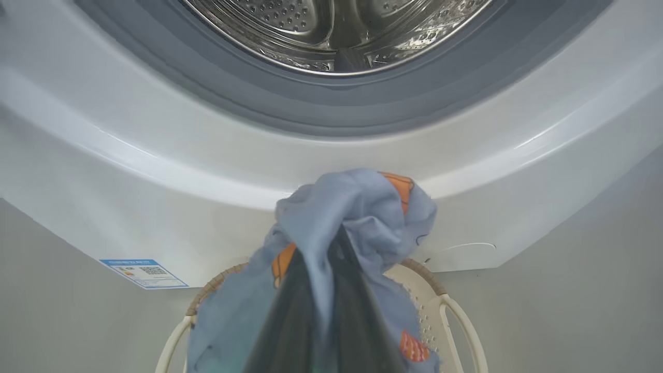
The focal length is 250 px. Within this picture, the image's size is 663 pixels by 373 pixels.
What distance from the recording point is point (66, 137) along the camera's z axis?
187 mm

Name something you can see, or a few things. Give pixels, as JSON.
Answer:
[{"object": "blue label sticker", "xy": [142, 272]}, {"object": "fabric", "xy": [357, 202]}]

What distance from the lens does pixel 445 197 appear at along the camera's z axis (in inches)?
10.26

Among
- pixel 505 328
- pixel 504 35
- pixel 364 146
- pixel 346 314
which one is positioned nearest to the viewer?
pixel 346 314

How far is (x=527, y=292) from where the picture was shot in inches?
16.54

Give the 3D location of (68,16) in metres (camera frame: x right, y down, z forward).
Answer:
(-0.154, -0.096, 0.139)

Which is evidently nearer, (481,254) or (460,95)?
(460,95)

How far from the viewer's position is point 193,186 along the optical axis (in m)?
0.243

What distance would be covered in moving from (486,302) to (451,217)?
9.01 inches

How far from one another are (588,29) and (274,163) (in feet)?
0.844

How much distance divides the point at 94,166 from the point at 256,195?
0.138 metres

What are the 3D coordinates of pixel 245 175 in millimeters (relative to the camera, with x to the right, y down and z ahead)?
(-83, -3, 252)

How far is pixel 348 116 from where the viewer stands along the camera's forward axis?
20.8 cm

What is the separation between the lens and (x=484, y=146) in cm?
23.1

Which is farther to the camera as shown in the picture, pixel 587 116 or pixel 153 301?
pixel 153 301

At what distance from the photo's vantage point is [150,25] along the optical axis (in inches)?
5.95

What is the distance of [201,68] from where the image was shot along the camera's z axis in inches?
6.89

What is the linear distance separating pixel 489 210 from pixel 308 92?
0.802 ft
